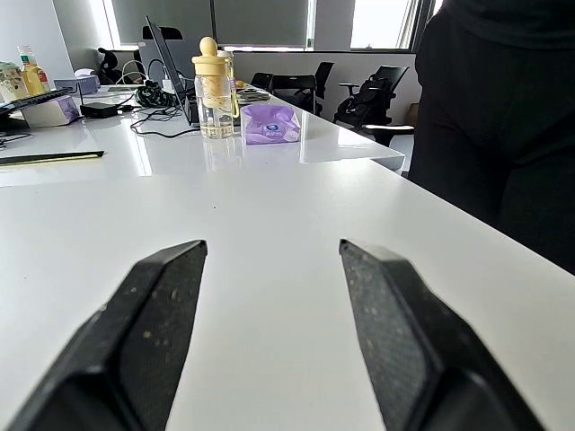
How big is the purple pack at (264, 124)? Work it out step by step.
True size ≈ 12.0 cm
Edge pixels: (242, 124), (298, 124)
Apparent size = 298 - 242 = 56 px
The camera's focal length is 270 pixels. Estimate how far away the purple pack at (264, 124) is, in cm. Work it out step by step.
Distance from the camera = focal length × true size / apparent size = 270 × 12.0 / 56 = 57.9 cm
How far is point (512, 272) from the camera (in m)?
0.23
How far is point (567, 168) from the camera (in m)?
0.33
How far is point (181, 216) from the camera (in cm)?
31.2
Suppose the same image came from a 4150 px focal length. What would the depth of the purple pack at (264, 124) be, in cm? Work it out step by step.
Distance from the camera = focal length × true size / apparent size = 4150 × 12.0 / 56 = 889.3 cm
